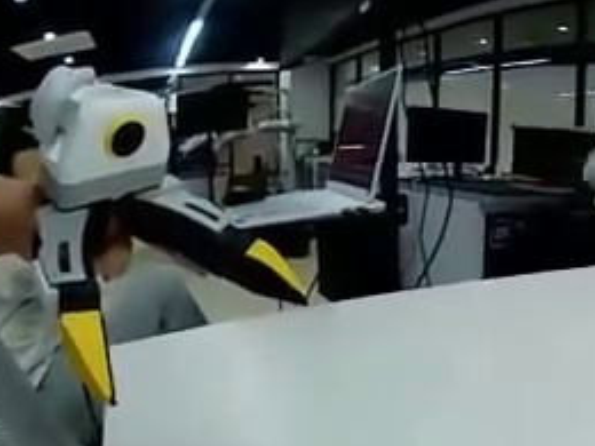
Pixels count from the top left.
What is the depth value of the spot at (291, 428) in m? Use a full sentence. In camera coordinates, the spot at (291, 428) has a depth of 0.37 m.
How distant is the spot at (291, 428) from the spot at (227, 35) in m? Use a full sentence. The 3D distance between the spot at (227, 35) and the spot at (291, 428) comes to 4.93 m.
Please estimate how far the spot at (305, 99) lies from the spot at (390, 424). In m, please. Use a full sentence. The actual distance between the spot at (305, 99) and the spot at (390, 424) is close to 5.03 m.
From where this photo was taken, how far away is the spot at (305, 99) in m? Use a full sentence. From the look of it, the spot at (305, 99) is 5.17 m from the camera.
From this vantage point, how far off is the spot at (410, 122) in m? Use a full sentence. The distance between the lens and the spot at (410, 122) is 2.67 m.
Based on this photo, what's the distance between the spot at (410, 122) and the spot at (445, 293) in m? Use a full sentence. Measured in 3D, the distance from the spot at (410, 122) to the spot at (445, 293) is 2.13 m.
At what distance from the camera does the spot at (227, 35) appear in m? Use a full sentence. The camera sees the spot at (227, 35) at a depth of 4.75 m.
